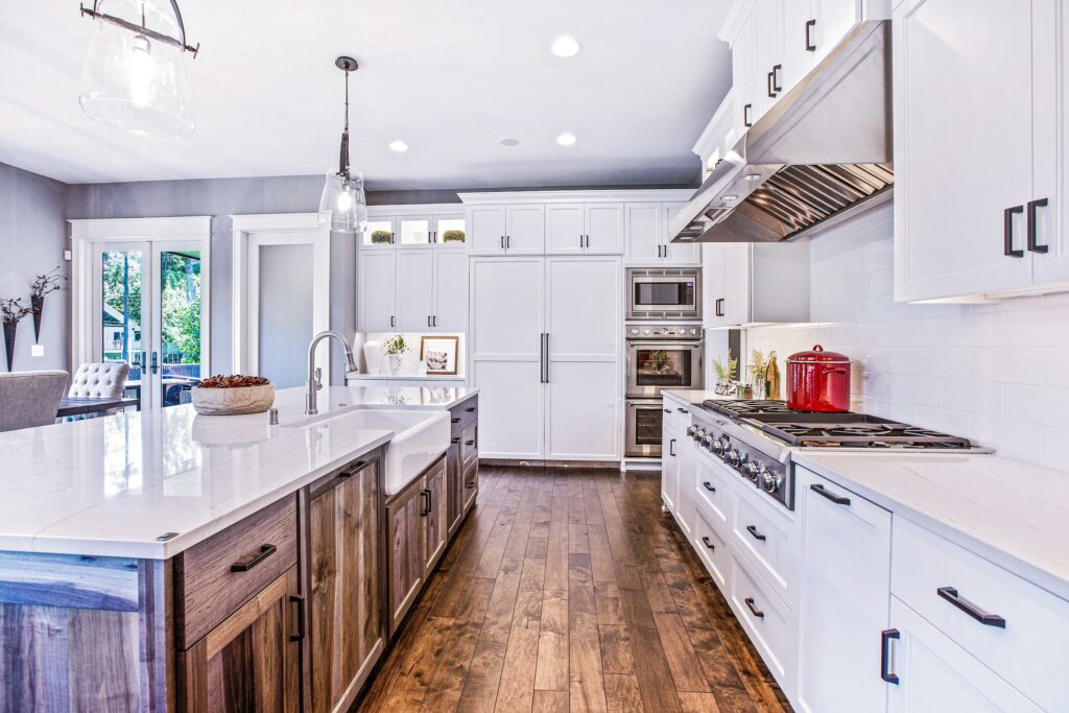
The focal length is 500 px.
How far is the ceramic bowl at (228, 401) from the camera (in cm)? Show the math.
Endpoints: (191, 402), (274, 398)
Real span: about 34.0 cm
Span in pixels = sqrt((274 - 191)^2 + (402 - 398)^2) = 83 px
Depth = focal length * real span / span in pixels = 500 * 34.0 / 83 = 204.8 cm
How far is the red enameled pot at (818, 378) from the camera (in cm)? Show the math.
Endpoints: (816, 345), (816, 412)
Real span: about 30.2 cm
Span in pixels = 412 - 345 = 67 px
Depth = focal length * real span / span in pixels = 500 * 30.2 / 67 = 225.4 cm
